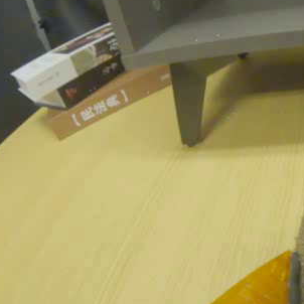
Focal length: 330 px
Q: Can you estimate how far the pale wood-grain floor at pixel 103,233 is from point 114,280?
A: Around 6.0 cm.
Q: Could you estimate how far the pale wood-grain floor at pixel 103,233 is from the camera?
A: Somewhere near 30.5 cm.
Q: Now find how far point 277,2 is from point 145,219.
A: About 27.6 cm apart.
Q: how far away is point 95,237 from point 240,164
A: About 16.1 cm.
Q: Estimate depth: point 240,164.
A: About 29.8 cm from the camera.
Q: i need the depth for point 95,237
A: Close to 30.6 cm.
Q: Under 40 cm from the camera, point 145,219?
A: Yep
